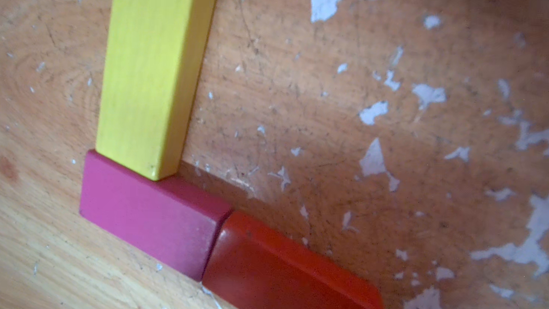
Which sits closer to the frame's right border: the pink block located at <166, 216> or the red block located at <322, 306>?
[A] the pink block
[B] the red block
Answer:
[B] the red block
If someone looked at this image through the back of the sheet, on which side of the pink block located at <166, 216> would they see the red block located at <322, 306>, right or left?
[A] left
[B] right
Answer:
[A] left
